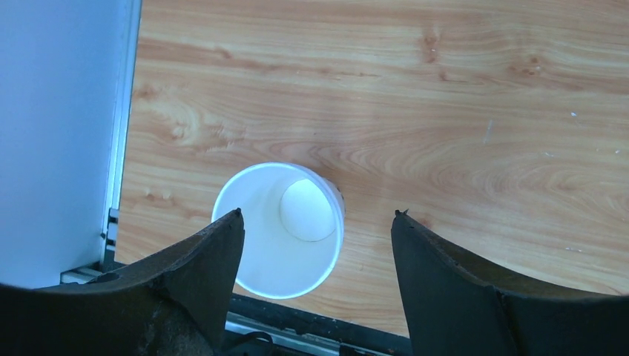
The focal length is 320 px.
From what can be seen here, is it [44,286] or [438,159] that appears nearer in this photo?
[438,159]

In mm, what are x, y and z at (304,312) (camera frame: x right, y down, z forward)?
(-18, 147, 358)

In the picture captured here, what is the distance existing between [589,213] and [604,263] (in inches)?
1.82

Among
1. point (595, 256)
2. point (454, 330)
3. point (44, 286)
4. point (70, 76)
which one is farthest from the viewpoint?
point (44, 286)

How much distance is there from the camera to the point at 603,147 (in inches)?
10.90

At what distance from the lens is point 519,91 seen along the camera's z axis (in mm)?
289

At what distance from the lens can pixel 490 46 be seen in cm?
29.2

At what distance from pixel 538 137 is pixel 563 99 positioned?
3.8 cm

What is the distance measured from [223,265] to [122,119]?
362 mm

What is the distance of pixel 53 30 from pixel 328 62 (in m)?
0.292

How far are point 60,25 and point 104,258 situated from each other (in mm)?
279

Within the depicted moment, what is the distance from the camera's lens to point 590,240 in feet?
0.924

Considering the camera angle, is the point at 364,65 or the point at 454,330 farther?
the point at 364,65

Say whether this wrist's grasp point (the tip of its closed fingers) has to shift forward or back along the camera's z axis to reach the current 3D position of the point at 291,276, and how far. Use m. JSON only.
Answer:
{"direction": "forward", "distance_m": 0.083}

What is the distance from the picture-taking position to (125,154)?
379 millimetres

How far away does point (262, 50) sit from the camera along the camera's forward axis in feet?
1.107

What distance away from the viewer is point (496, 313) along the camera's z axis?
6.3 cm

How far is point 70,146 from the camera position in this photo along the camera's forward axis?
0.378 meters

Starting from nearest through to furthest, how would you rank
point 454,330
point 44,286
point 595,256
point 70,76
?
point 454,330 < point 595,256 < point 70,76 < point 44,286

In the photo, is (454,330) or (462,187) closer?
(454,330)

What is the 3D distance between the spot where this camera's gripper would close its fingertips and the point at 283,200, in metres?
0.174

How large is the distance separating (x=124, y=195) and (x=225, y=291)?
0.330 m

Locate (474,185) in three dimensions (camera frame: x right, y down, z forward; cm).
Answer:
(14.5, 0.4, 30.0)

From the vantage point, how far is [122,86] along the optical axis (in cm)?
38.9

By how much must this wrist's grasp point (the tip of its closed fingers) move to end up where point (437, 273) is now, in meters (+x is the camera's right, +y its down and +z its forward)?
(0.035, 0.009, -0.057)

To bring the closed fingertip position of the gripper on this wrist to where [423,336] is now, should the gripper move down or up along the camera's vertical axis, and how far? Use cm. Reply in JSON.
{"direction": "down", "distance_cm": 3.3}

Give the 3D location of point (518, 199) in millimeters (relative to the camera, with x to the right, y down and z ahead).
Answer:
(182, 17, 293)
